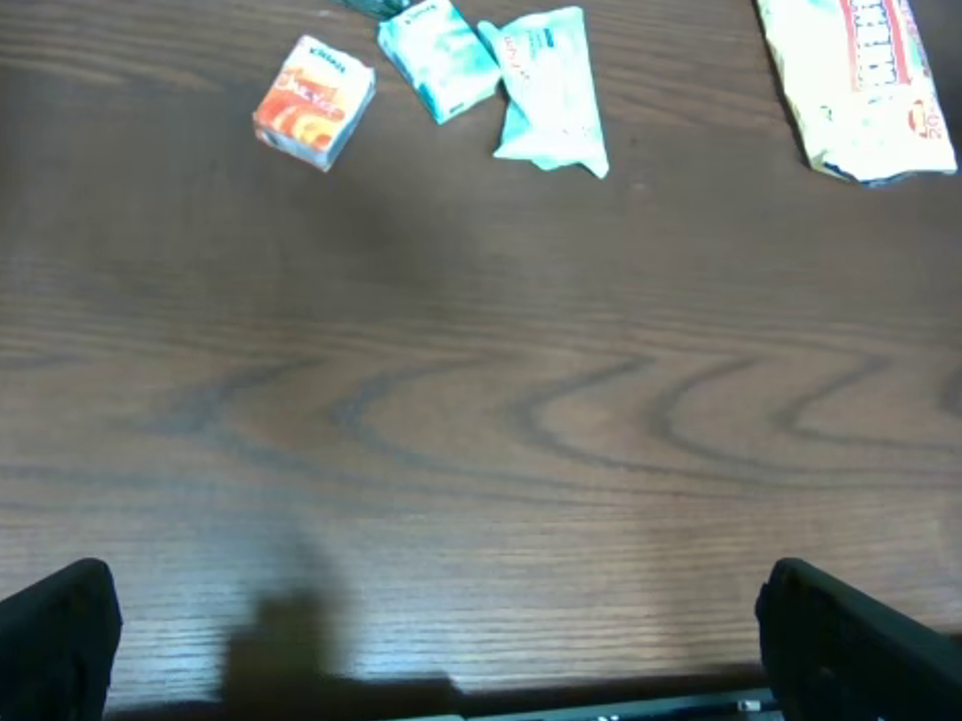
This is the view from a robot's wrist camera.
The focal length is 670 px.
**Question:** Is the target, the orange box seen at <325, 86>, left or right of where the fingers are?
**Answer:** left

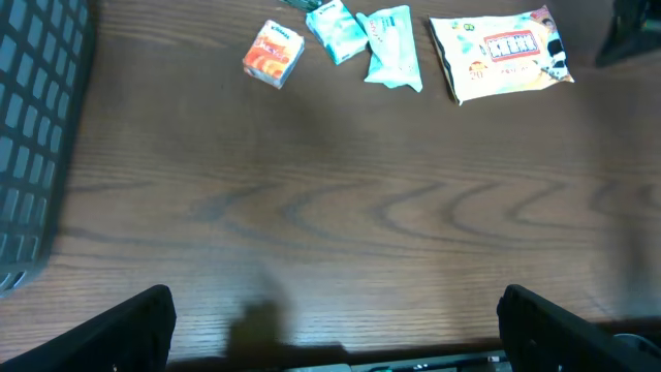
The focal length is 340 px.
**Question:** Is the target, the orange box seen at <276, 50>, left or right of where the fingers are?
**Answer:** left

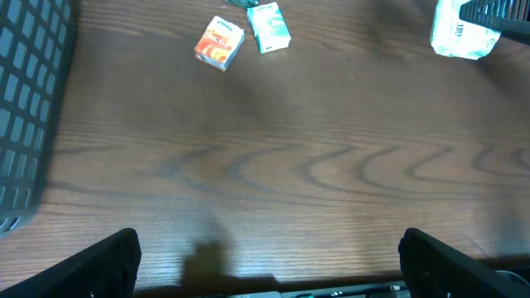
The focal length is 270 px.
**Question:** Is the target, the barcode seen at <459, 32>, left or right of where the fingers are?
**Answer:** right

